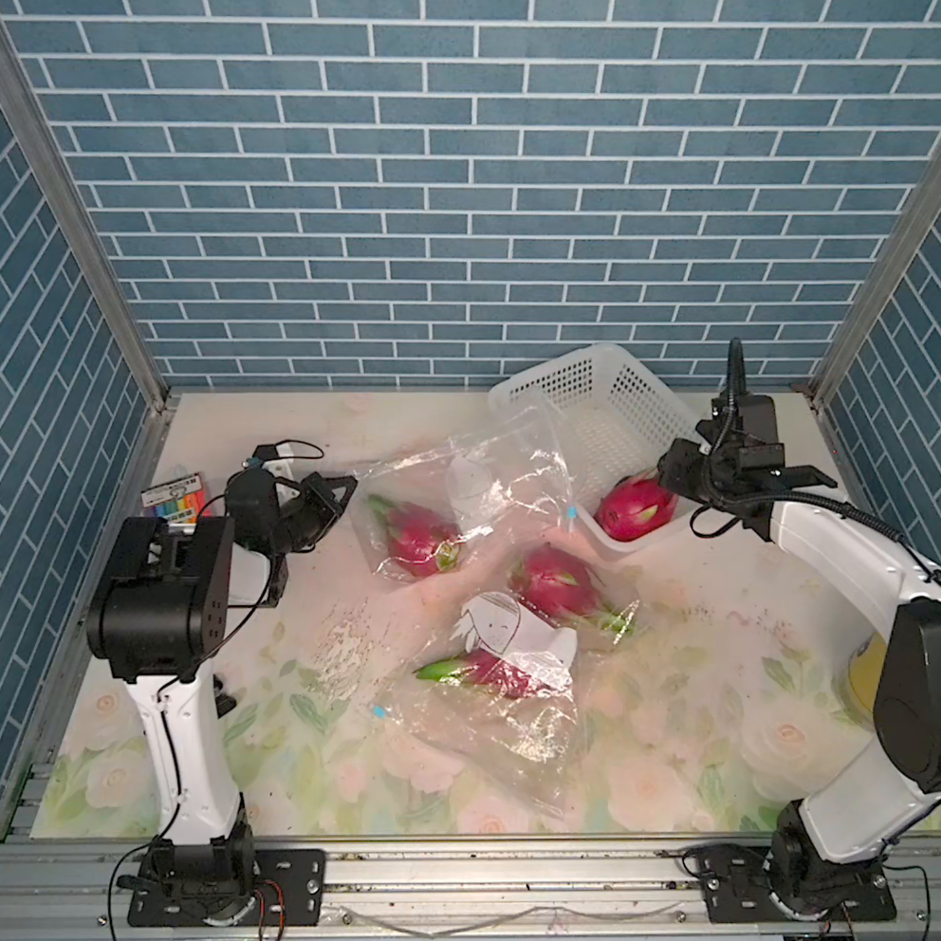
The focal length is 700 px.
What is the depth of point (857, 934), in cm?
73.4
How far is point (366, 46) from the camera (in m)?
0.835
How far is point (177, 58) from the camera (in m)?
0.845
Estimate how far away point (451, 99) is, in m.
0.877
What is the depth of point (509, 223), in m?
1.016
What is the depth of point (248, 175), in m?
0.956
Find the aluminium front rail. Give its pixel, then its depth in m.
(611, 929), 0.734 m
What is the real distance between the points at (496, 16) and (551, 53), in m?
0.079
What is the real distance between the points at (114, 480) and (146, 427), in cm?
13.9
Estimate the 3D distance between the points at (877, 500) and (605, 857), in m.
0.725
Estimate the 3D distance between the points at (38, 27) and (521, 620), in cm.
90.7
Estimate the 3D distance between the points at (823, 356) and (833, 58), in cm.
51.7
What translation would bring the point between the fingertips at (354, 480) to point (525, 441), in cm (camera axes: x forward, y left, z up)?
0.8, -25.1, 5.7
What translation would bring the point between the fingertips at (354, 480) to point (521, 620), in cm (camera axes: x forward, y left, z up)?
-16.0, -23.2, -16.7
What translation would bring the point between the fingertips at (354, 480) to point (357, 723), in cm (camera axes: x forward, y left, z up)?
-15.5, -2.8, -29.6
